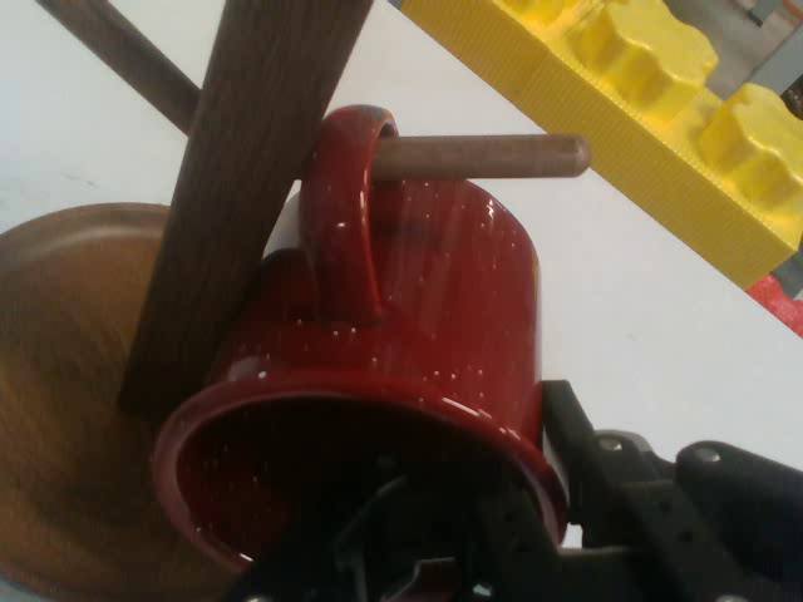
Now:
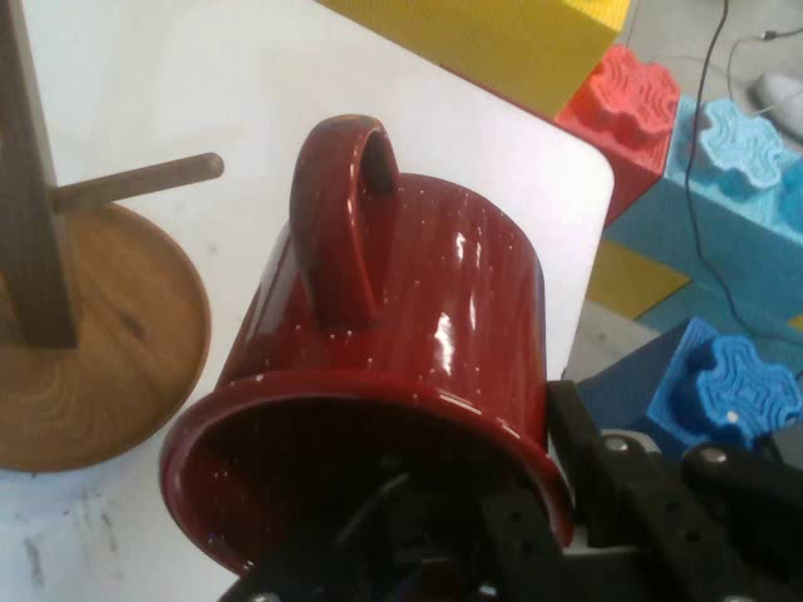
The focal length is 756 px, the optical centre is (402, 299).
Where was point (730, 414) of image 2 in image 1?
out of view
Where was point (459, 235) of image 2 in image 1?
moved
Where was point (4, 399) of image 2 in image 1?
[60, 468]
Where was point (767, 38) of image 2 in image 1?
out of view
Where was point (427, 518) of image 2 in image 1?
moved
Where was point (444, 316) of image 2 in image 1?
moved
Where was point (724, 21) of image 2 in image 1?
out of view
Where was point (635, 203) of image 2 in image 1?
hidden
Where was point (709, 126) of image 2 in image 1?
out of view
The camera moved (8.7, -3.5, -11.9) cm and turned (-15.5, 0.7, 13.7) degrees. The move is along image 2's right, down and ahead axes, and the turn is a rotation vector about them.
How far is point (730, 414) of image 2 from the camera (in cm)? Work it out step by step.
In image 1: out of view, so can't triangulate
Estimated depth ≈ 76.5 cm
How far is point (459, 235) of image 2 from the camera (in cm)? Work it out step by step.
In image 1: it moved, so can't triangulate
Estimated depth ≈ 17.1 cm
